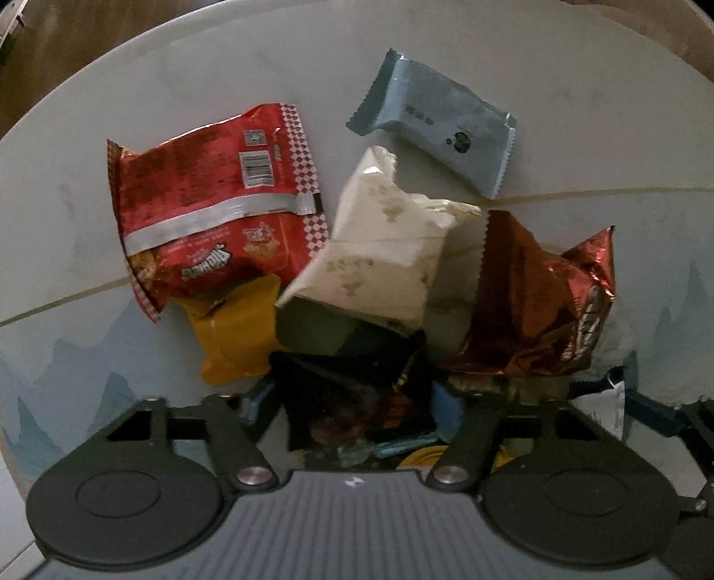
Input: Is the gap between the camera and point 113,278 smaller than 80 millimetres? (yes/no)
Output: no
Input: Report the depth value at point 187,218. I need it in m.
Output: around 0.126 metres
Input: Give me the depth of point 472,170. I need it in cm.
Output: around 15.1 centimetres
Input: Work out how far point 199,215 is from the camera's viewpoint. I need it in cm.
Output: around 12.7 centimetres
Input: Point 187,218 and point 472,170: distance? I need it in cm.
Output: around 13.5 centimetres
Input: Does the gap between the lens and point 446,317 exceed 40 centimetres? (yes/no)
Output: no
